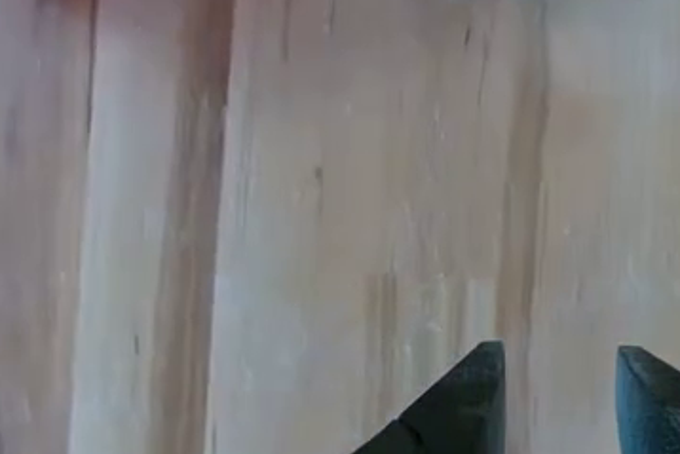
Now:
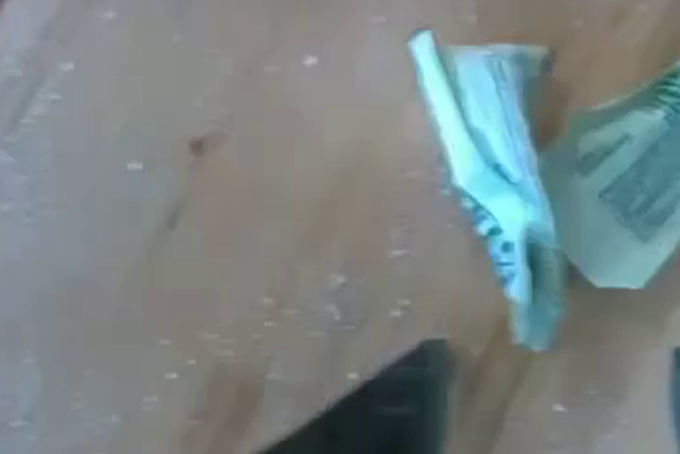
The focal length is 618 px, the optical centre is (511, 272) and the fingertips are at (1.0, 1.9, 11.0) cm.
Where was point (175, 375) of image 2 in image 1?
[349, 285]
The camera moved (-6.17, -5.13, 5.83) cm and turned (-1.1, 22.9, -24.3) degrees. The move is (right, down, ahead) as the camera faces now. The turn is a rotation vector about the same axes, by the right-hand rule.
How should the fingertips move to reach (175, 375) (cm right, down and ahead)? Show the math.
In image 1: (349, 285)
Lens distortion: small
Without the rotation = (349, 285) rotated by (1.1, -22.9, 24.3) degrees = (59, 132)
Shift in y = 132 − 375 = -243 px
Pixels from centre = 132 − 272 = -140 px
Depth = (focal length × move down − pixels from centre × move ahead) / shift = (618 × (-5.13) − (-140) × 5.83) / (-243) = (-3170.34 − (-816.2)) / (-243) = -2354.14 / (-243) = 9.7 cm
Right of the camera = (x − centre x) × depth / focal length = (175 − 511) × 9.7 / 618 = -5.3 cm
Down from the camera = (y − centre y) × depth / focal length = (375 − 272) × 9.7 / 618 = 1.6 cm
Offset = (right, down, depth) − fingertips = (-5.3, 1.6, 9.7) − (1.0, 1.9, 11.0) = (-6.3, -0.3, -1.3) cm
Would the fingertips close on that exact spot? no
